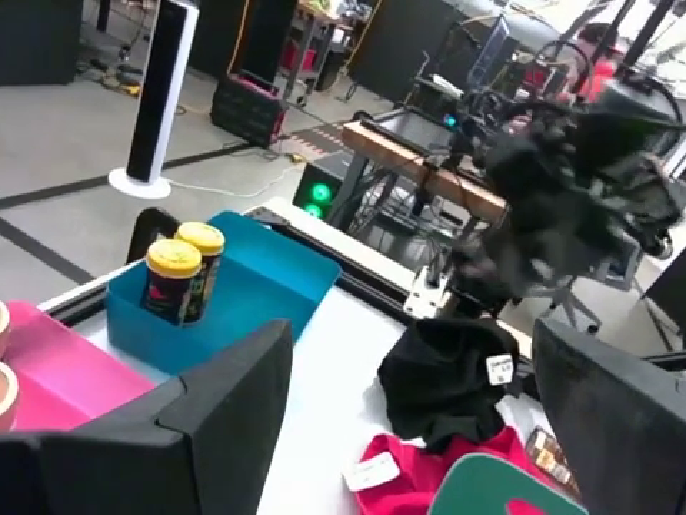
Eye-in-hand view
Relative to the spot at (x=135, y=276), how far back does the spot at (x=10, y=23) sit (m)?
2.26 meters
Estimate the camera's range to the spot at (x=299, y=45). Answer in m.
4.30 meters
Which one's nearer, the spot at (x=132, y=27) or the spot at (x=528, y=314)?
The spot at (x=528, y=314)
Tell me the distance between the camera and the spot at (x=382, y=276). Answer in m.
0.79 meters
